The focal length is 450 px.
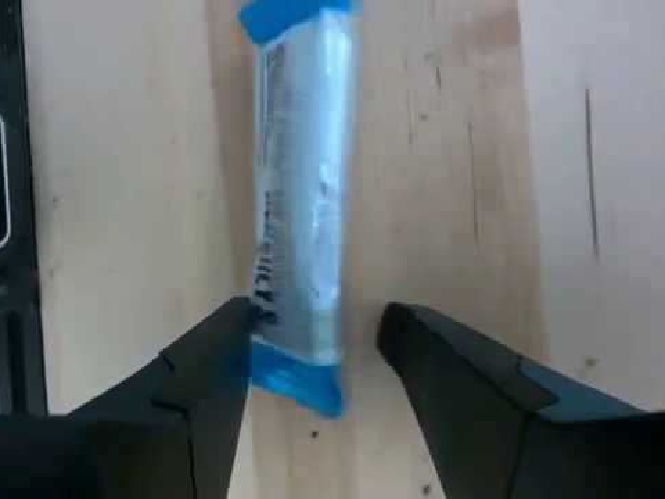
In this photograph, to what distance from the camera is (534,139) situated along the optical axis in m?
0.098

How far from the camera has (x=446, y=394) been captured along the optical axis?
0.085 metres

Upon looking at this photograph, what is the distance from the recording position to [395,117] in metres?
0.104

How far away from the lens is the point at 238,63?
0.365 feet

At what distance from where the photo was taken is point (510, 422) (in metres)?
0.068

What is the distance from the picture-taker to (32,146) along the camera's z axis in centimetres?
12.7

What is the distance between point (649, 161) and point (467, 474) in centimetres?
7.0

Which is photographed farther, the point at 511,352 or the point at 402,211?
the point at 402,211

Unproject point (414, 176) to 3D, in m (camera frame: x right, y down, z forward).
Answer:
(0.018, -0.016, 0.104)

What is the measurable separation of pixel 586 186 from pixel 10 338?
0.525 ft

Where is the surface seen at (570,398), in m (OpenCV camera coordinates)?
(0.033, 0.021, 0.066)

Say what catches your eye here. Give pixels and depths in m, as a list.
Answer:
- blue-and-white bar [299,208]: 0.093 m

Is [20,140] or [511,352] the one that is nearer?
[511,352]

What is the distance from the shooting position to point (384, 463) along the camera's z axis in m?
0.107

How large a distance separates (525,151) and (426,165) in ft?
0.067

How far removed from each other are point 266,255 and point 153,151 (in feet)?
0.159

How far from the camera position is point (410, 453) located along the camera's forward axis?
0.346ft

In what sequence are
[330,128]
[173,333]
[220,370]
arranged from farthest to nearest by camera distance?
[173,333] > [330,128] > [220,370]
